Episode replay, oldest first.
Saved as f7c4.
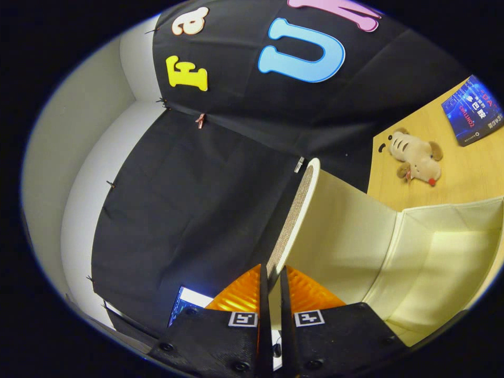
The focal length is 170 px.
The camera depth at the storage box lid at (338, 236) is six inches.
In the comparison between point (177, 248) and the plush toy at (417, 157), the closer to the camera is the plush toy at (417, 157).
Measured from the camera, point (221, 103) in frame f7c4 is thirty-six inches away.
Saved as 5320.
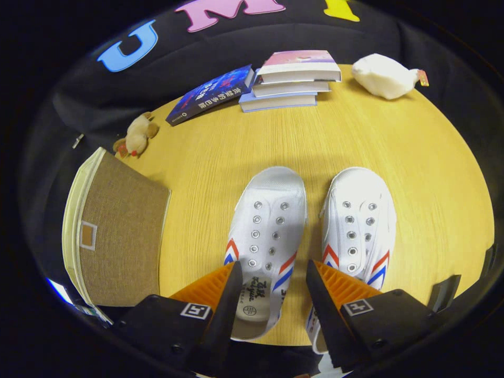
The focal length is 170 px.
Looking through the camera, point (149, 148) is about eighteen inches away.
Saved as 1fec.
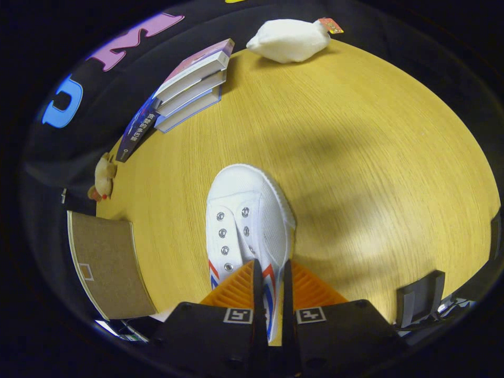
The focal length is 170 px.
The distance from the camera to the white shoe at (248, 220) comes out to five inches.
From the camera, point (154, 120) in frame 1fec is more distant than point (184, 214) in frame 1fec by four inches.
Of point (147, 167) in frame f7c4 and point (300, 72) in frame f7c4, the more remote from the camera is point (147, 167) in frame f7c4.
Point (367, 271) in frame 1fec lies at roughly five inches from the camera.
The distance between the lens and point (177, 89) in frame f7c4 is thirty-five inches.
